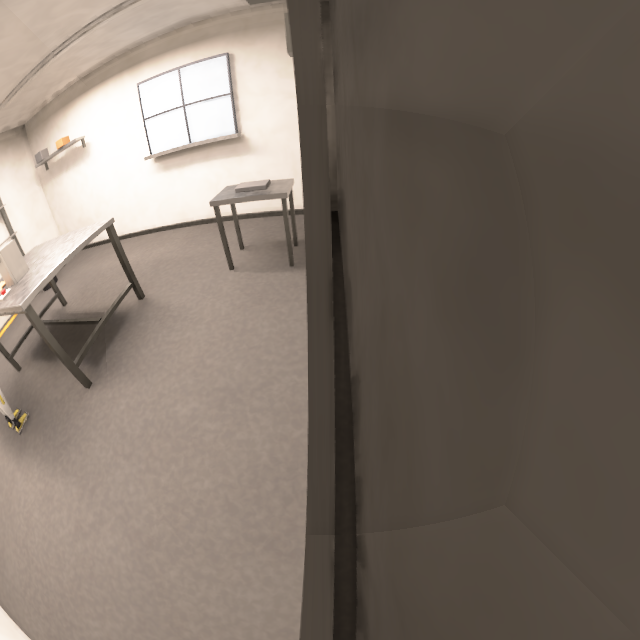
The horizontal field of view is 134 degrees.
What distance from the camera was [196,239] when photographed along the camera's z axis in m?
3.289

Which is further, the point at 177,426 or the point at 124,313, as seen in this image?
the point at 124,313

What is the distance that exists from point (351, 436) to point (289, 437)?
1.093 ft

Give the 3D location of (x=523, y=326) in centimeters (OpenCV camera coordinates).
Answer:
(10.4, 0.3, 11.3)

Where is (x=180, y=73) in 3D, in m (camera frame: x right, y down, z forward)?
(-1.747, -3.088, 2.107)

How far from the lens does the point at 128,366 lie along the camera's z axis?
175.8 cm

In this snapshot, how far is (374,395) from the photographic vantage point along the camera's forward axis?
65.0 centimetres

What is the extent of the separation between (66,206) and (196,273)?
12.503 ft

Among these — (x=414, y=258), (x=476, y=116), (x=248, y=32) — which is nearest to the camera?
(x=476, y=116)

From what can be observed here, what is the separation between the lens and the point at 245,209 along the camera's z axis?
3.587 m

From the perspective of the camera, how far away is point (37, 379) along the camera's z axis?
1.614 m

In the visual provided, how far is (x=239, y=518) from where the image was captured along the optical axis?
1.045 m

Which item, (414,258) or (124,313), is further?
(124,313)

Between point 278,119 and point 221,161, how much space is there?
3.115ft

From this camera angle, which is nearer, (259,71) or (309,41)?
(309,41)

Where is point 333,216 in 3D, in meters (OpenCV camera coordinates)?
(0.181, -1.389, 3.493)

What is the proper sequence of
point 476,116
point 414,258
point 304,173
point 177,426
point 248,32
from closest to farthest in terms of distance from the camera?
point 304,173
point 476,116
point 414,258
point 177,426
point 248,32

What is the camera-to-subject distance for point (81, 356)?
61.39 inches

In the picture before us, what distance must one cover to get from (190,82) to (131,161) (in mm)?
1496

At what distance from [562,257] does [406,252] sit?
267 mm

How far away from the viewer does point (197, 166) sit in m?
3.097

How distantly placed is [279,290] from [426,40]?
2.229 m

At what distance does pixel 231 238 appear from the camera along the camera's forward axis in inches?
125.60
